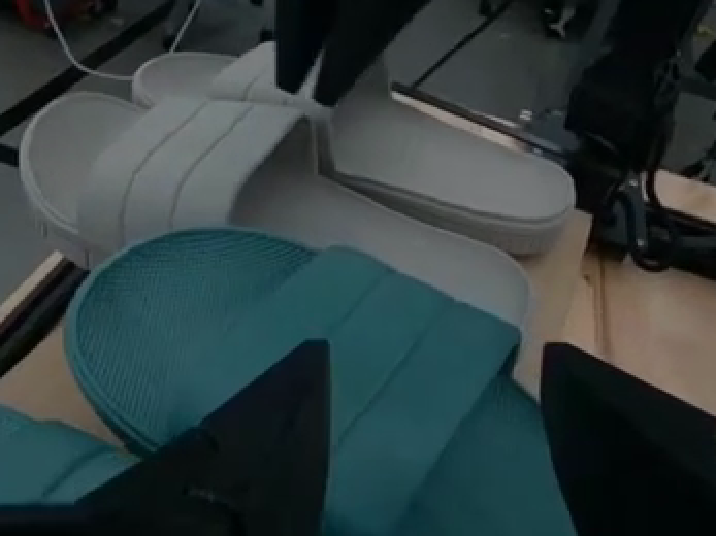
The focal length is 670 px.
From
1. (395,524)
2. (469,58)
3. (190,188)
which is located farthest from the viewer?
(469,58)

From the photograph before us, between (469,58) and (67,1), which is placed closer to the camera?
(67,1)

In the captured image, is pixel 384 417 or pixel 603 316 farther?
pixel 603 316

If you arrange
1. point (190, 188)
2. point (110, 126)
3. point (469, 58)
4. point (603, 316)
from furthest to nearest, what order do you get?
point (469, 58) → point (603, 316) → point (110, 126) → point (190, 188)

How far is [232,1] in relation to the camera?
9.157ft

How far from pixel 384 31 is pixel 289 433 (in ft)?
0.534

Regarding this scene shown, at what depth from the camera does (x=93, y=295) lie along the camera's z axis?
217 millimetres

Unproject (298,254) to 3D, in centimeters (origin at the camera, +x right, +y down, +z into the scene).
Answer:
(-2.2, -0.5, 24.6)

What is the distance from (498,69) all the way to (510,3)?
89.6 cm

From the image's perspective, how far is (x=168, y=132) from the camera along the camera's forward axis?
1.043 ft

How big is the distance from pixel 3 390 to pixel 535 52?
3.133 meters

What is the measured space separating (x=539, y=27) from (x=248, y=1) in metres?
1.504

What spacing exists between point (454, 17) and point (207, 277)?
3.296 metres

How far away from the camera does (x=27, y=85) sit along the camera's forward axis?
212.7 cm

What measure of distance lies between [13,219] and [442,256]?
1.646 metres

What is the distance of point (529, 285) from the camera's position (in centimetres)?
31.8

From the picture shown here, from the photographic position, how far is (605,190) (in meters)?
0.626

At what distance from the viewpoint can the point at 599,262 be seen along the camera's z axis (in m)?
0.642

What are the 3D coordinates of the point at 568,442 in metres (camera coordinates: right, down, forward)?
(0.029, 0.024, 0.093)

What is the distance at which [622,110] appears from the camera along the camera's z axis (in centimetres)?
55.2

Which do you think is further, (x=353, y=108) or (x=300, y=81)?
(x=353, y=108)

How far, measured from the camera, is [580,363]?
94 mm

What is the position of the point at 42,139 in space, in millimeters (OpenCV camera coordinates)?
(-155, -63, 330)
